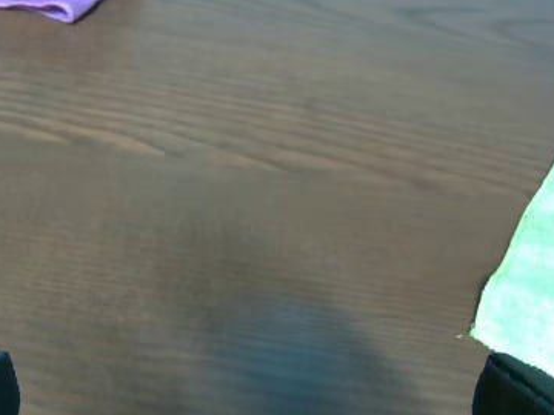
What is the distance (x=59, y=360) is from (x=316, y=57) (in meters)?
0.31

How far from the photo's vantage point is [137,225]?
272 millimetres

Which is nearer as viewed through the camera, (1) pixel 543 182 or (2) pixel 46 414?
(2) pixel 46 414

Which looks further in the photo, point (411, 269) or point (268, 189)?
point (268, 189)

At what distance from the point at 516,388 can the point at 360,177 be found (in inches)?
9.93

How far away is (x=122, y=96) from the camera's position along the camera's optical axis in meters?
0.34

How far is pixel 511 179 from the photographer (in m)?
0.36

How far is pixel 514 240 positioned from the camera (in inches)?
12.49

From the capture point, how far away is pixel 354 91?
1.304ft

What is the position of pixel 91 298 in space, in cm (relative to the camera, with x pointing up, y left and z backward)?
(-4.5, 9.1, -23.8)

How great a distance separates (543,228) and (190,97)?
25.2cm

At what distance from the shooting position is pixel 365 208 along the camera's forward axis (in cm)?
31.5

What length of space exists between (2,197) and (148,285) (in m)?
0.10

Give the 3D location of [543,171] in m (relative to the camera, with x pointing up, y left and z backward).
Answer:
(0.026, -0.192, -0.373)

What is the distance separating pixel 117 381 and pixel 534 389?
0.590 ft

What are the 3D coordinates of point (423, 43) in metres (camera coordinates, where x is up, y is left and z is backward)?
(0.152, -0.135, -0.470)

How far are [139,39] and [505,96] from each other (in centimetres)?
30.9

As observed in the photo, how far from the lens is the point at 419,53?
45.8 centimetres

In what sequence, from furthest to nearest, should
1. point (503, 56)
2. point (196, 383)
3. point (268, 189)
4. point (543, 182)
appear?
point (503, 56)
point (543, 182)
point (268, 189)
point (196, 383)

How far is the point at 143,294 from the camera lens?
24.5cm

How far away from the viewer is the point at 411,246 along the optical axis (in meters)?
0.30

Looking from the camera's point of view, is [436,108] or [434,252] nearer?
[434,252]

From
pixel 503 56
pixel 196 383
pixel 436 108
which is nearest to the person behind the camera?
pixel 196 383
